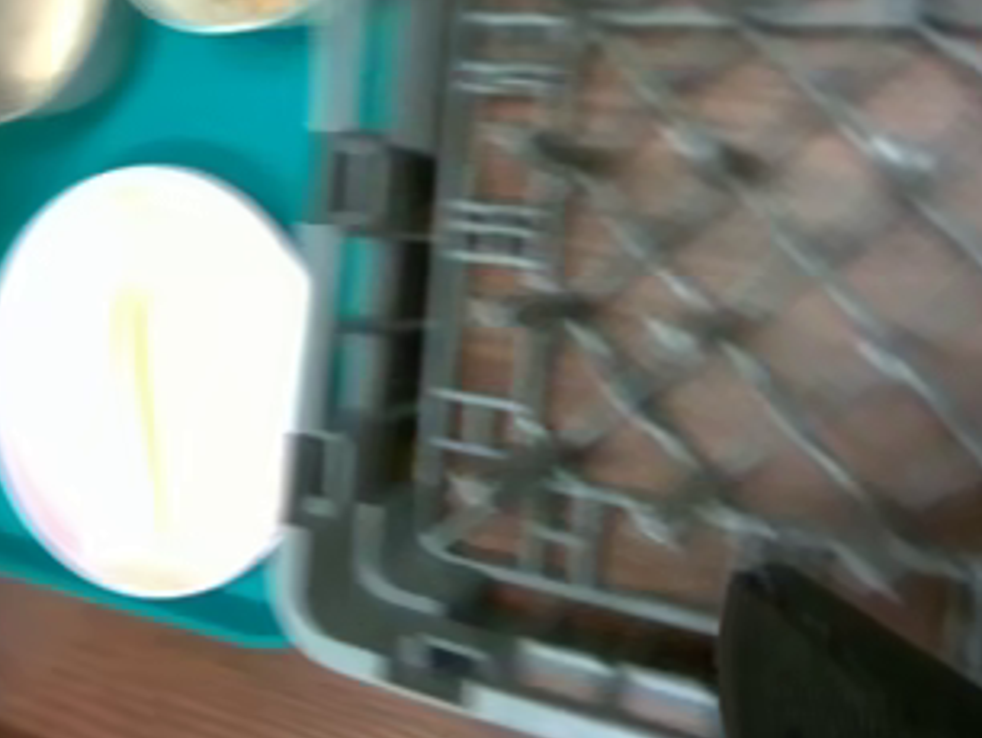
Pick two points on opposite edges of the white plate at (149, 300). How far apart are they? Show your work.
Physical span ≈ 18.9 cm
Edges: (114, 589), (163, 169)
Span in pixels = √((163 - 114)² + (589 - 169)²) = 423 px
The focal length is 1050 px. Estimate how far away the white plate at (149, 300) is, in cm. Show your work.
Depth = focal length · physical span / span in pixels = 1050 · 18.9 / 423 = 46.9 cm
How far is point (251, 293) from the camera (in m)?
0.44
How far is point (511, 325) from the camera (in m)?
0.39
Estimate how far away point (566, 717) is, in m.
0.28
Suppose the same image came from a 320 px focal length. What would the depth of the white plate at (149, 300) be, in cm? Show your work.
Depth = focal length · physical span / span in pixels = 320 · 18.9 / 423 = 14.3 cm
